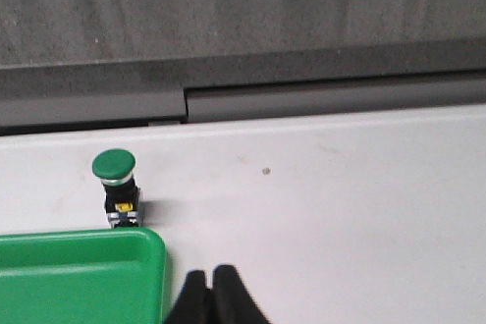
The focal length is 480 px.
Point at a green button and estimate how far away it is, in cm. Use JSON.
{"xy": [113, 164], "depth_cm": 42.6}
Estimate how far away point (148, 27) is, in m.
0.577
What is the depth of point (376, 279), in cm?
41.4
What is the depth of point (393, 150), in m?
0.533
